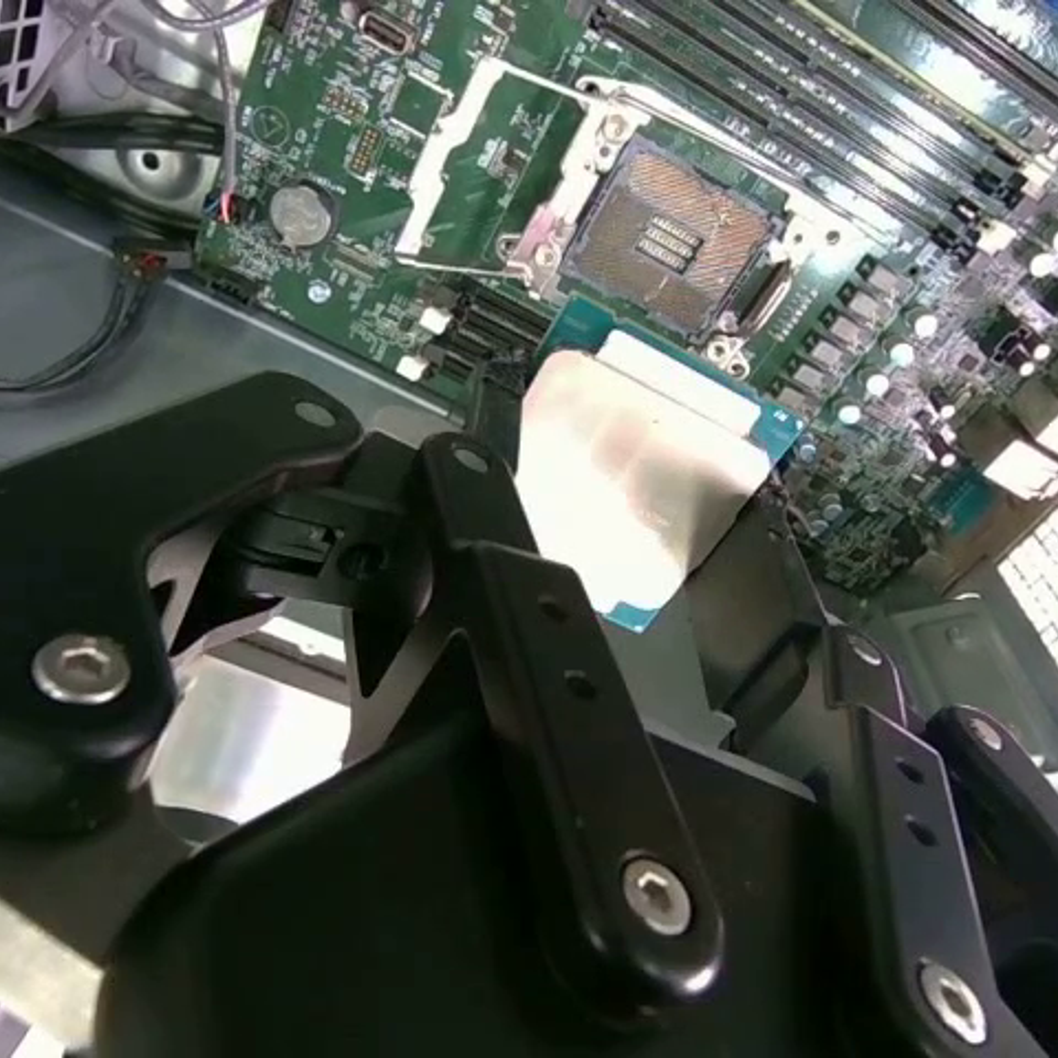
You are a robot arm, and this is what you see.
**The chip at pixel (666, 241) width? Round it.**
6 centimeters

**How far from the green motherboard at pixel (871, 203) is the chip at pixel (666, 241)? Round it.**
7 centimeters

